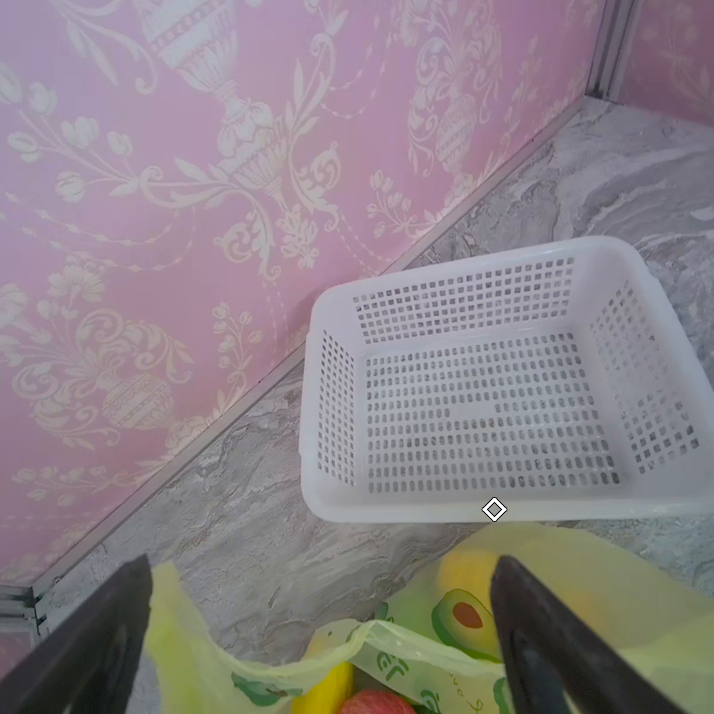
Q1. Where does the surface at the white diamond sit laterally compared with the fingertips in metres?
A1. 0.15 to the right

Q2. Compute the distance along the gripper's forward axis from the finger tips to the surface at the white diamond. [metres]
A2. 0.18

